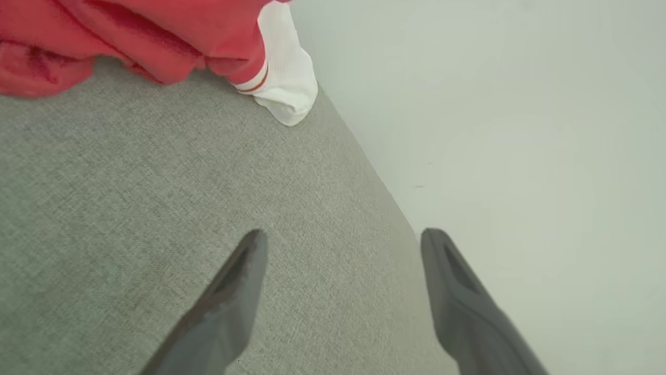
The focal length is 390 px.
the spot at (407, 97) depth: 61.0 cm.
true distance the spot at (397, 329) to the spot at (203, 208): 20.1 cm.
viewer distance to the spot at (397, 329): 31.7 cm.
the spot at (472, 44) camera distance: 56.4 cm.
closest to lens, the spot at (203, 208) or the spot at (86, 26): The spot at (86, 26).
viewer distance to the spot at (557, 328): 76.6 cm.
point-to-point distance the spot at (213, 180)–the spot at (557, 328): 82.4 cm.
